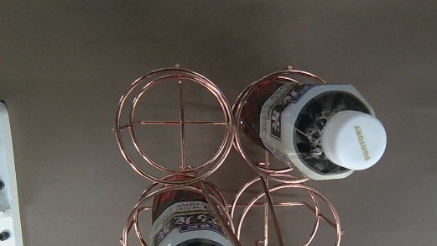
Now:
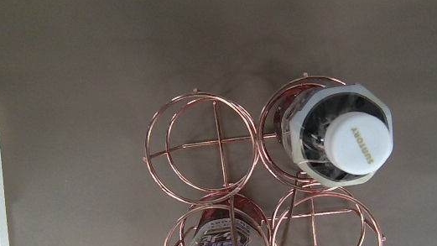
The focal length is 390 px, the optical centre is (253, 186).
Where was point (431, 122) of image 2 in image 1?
[425, 124]
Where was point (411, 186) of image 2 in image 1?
[407, 185]
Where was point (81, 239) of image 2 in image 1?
[93, 239]
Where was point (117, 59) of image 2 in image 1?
[126, 67]
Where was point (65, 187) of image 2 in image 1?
[76, 190]
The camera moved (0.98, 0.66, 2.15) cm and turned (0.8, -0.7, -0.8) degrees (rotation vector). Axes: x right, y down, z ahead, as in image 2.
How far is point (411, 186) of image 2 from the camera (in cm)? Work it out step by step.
In image 1: (407, 185)
Lens distortion: small
Without the rotation = (407, 185) rotated by (-0.8, 0.7, 0.8) degrees = (413, 193)
Parallax in y = 193 - 186 = 7 px, too small to triangulate
Depth ≈ 40.4 cm
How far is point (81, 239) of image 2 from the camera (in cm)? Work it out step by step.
In image 1: (93, 239)
Lens distortion: small
Without the rotation = (93, 239) rotated by (-0.8, 0.7, 0.8) degrees = (97, 242)
Parallax in x = 97 - 81 = 16 px
Pixels from centre = 97 - 253 = -156 px
Depth = (focal length * move right - pixels from centre * move ahead) / parallax = (390 * 0.98 - (-156) * 2.15) / 16 = (382.2 - (-335.4)) / 16 = 717.6 / 16 = 44.9 cm
